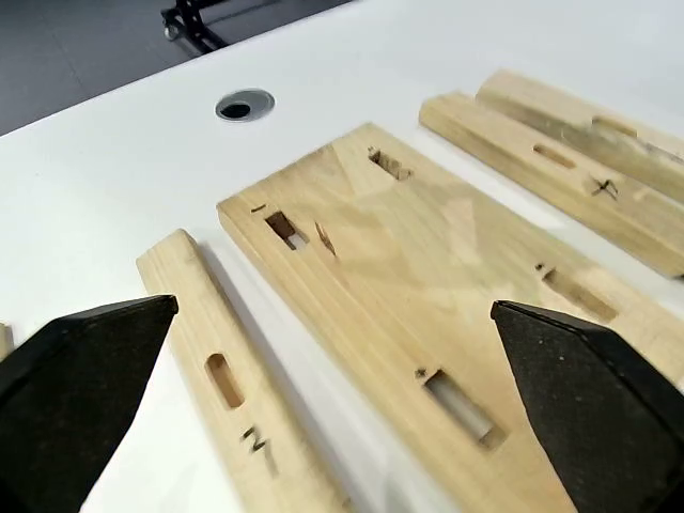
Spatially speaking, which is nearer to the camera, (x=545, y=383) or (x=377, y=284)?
(x=545, y=383)

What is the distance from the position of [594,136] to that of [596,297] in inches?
6.07

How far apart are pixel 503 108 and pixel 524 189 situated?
8.6cm

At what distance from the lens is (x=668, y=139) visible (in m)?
0.240

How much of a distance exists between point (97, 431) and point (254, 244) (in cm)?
14.0

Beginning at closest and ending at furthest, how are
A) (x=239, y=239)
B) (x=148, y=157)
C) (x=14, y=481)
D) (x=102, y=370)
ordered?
1. (x=14, y=481)
2. (x=102, y=370)
3. (x=239, y=239)
4. (x=148, y=157)

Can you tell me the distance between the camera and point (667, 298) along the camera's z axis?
186 millimetres

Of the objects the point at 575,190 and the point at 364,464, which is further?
the point at 575,190

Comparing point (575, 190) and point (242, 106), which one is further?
point (242, 106)

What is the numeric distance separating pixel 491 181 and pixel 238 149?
213mm

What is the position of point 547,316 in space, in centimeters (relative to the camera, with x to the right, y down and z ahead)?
(4.7, 0.8, 7.4)

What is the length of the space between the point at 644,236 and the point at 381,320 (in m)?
0.175

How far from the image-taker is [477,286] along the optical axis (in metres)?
0.171

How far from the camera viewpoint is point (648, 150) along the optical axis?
23.8 centimetres

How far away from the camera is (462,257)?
18.1 centimetres

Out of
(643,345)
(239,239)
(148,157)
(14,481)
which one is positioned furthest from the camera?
(148,157)

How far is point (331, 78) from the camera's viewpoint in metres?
0.339

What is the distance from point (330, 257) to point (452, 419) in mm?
103

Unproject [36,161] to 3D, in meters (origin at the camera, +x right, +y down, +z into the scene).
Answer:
(-0.286, -0.111, 0.302)

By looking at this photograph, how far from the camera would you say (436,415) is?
0.461ft

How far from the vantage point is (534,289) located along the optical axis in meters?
0.169

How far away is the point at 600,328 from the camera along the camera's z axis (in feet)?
0.213

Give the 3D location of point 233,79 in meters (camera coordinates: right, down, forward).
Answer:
(-0.117, -0.217, 0.352)
